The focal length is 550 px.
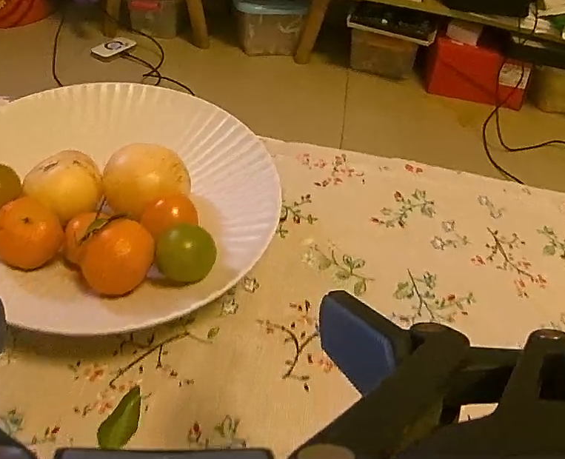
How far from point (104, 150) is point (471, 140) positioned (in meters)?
0.847

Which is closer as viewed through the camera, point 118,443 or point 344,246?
point 118,443

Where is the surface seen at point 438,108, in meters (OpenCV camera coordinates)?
(0.329, -0.240, 1.096)

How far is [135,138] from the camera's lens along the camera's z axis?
1.172ft

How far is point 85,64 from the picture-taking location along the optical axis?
3.519 ft

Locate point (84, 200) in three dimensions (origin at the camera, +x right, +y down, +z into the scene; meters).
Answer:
(-0.109, -0.015, 0.291)

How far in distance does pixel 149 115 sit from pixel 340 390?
219 millimetres

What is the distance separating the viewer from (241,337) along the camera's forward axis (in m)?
0.277

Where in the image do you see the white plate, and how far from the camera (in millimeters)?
[225, 148], 343 millimeters

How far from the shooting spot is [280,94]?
3.491ft

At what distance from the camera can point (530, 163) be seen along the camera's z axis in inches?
38.93

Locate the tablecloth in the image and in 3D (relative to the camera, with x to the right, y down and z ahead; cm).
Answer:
(500, 260), at (14.4, 2.2, 34.2)

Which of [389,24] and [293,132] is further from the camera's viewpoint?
[389,24]

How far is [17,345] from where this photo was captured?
10.20 inches

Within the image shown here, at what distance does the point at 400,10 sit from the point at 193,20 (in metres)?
0.449

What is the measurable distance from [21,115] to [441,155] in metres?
0.803

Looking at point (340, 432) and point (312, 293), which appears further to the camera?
point (312, 293)

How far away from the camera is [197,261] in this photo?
0.848ft

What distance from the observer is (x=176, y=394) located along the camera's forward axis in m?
0.255
